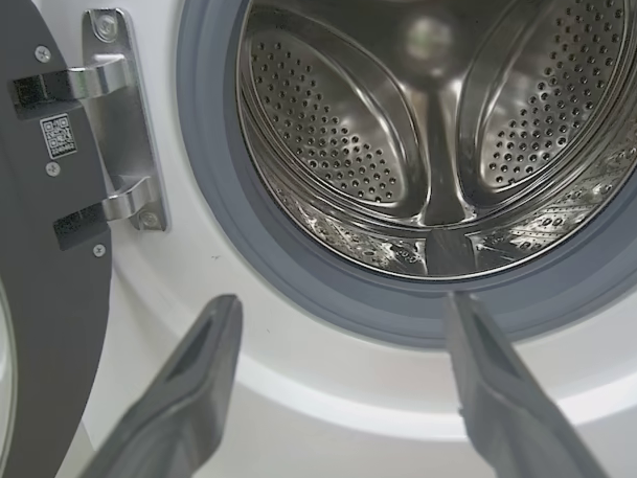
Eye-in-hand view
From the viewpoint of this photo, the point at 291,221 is 0.447 meters away.
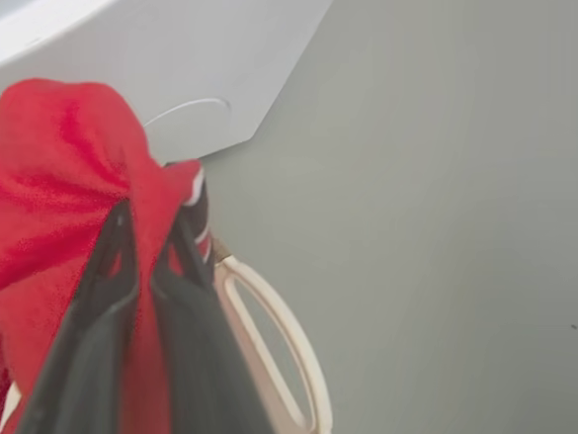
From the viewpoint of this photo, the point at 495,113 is 0.706 meters away.
